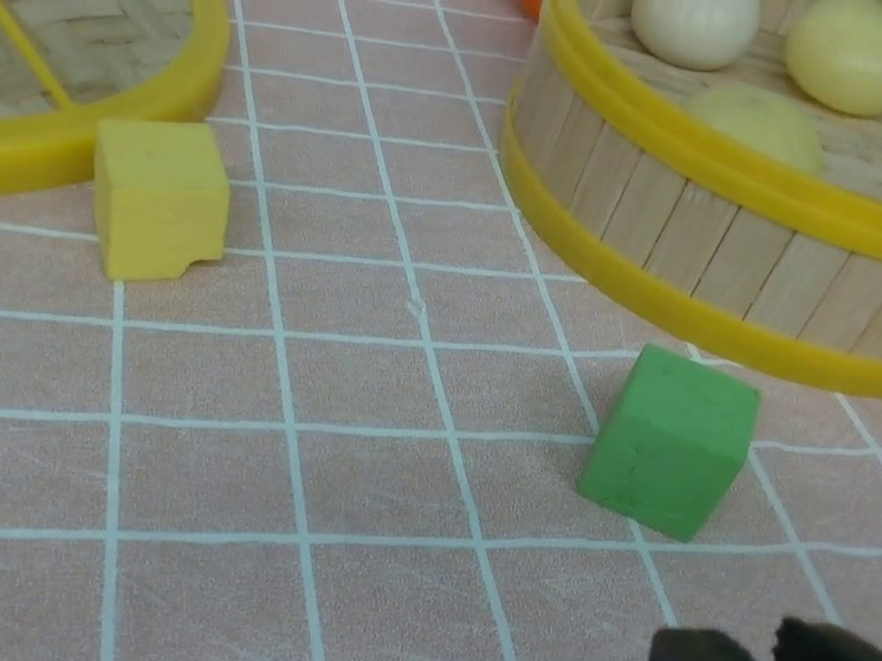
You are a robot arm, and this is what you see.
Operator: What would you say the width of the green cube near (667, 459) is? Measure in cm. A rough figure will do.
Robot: roughly 4 centimetres
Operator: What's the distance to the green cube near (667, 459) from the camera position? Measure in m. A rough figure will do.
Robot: 0.30 metres or so.
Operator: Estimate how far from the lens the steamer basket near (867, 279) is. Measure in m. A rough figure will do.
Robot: Maybe 0.35 metres.
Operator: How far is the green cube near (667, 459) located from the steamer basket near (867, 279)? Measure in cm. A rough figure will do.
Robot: roughly 11 centimetres
